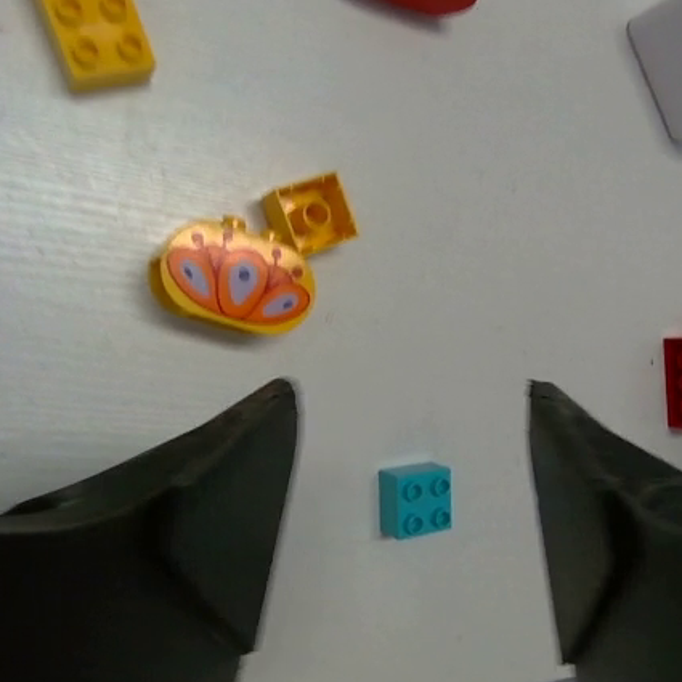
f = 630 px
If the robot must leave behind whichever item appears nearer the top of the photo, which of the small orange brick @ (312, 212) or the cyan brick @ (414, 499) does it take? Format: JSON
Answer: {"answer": "the cyan brick"}
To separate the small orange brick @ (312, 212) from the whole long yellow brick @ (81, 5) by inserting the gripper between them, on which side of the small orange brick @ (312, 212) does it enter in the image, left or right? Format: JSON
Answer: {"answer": "left"}
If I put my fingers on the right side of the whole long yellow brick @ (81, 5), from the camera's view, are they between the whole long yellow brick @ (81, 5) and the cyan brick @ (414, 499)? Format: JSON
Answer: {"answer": "yes"}
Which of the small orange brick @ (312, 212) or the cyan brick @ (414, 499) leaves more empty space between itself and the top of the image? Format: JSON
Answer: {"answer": "the cyan brick"}
